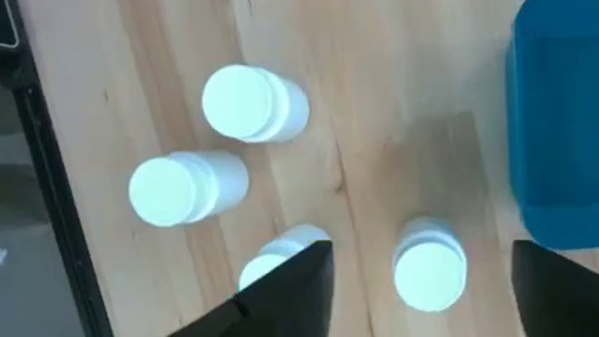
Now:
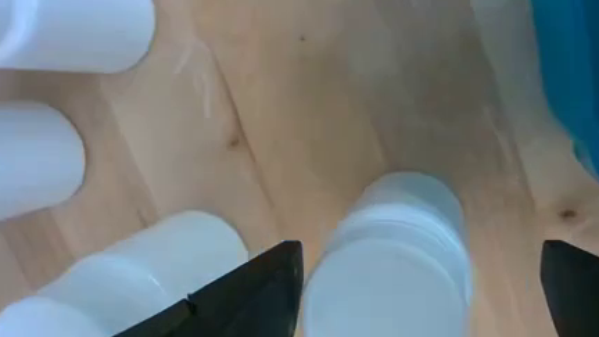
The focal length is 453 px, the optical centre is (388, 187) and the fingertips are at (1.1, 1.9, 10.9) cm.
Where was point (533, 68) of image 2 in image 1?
[505, 171]
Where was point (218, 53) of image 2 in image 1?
[339, 139]
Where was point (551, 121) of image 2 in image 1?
[511, 199]
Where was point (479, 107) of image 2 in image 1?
[476, 188]
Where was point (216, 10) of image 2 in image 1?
[342, 118]
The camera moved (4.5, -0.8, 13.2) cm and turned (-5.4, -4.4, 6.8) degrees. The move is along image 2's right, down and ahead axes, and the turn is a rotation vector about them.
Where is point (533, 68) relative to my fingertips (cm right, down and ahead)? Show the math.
Same point in image 1: (505, 171)
Lens distortion: small
Without the rotation = (505, 171) rotated by (5.4, 4.4, -6.8) degrees = (539, 111)
Shift in y = 111 - 68 = 43 px
Pixels from centre = 111 - 187 = -76 px
Depth = (focal length × move down - pixels from centre × move ahead) / shift = (453 × (-0.8) - (-76) × 13.2) / 43 = (-362.4 - (-1003.2)) / 43 = 640.8 / 43 = 14.9 cm
Right of the camera = (x - centre x) × depth / focal length = (533 - 388) × 14.9 / 453 = 4.8 cm
Down from the camera = (y - centre y) × depth / focal length = (68 - 187) × 14.9 / 453 = -3.9 cm
Offset = (right, down, depth) - fingertips = (4.8, -3.9, 14.9) - (1.1, 1.9, 10.9) = (3.7, -5.8, 4.0) cm
Between the fingers? no
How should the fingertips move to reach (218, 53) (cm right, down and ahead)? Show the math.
Same point in image 1: (339, 139)
Lens distortion: small
Without the rotation = (339, 139) rotated by (5.4, 4.4, -6.8) degrees = (366, 100)
Shift in x = 366 - 218 = 148 px
Pixels from centre = 366 - 388 = -22 px
Depth = (focal length × move right - pixels from centre × move ahead) / shift = (453 × 4.5 - (-22) × 13.2) / 148 = (2038.5 - (-290.4)) / 148 = 2328.9 / 148 = 15.7 cm
Right of the camera = (x - centre x) × depth / focal length = (218 - 388) × 15.7 / 453 = -5.9 cm
Down from the camera = (y - centre y) × depth / focal length = (53 - 187) × 15.7 / 453 = -4.6 cm
Offset = (right, down, depth) - fingertips = (-5.9, -4.6, 15.7) - (1.1, 1.9, 10.9) = (-7.0, -6.5, 4.8) cm
Between the fingers? no
